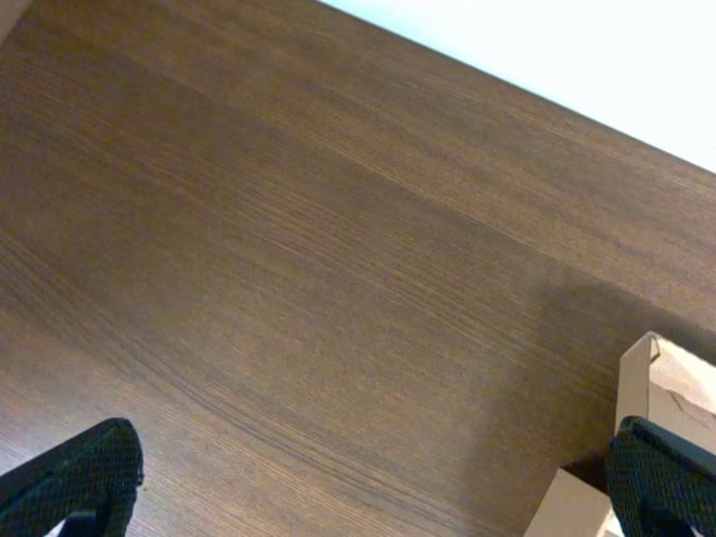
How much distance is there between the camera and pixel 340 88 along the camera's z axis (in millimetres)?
498

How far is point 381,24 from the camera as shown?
0.510 metres

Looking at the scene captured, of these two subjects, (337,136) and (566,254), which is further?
(337,136)

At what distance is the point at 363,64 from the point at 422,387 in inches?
12.98

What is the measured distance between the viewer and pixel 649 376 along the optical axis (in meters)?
0.397

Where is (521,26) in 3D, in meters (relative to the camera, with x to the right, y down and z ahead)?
(0.143, -0.212, 0.415)

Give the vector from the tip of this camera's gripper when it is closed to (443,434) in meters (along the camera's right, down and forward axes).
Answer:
(0.072, 0.113, 0.330)

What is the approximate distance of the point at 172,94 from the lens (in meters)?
0.508

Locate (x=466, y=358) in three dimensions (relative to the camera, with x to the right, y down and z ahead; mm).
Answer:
(99, 82, 437)

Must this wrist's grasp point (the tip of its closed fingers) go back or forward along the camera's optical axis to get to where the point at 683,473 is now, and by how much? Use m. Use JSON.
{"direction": "back", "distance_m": 0.025}

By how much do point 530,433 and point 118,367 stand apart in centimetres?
37.8

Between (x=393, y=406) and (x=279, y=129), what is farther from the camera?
(x=279, y=129)

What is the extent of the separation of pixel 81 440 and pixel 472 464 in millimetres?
393

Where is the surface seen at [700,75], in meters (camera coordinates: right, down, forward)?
(0.271, -0.153, 0.366)

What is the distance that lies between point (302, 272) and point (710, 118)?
0.386 metres

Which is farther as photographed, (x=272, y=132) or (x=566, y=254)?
(x=272, y=132)

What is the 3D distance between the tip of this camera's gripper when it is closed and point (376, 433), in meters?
0.352

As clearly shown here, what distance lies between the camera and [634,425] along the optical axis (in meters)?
0.085

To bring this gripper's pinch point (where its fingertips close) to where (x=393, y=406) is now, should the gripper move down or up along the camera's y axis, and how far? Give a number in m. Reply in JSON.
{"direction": "down", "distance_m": 0.090}

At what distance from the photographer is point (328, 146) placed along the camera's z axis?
19.15 inches

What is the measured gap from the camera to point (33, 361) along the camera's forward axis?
461 mm

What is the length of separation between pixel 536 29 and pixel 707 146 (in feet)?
0.649

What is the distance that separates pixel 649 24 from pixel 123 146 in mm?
483

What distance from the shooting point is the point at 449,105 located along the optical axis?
0.488 meters

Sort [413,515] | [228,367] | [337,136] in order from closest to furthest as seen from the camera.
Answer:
[413,515] → [228,367] → [337,136]

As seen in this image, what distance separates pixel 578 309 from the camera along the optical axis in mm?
440

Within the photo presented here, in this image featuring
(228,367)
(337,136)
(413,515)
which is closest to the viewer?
(413,515)
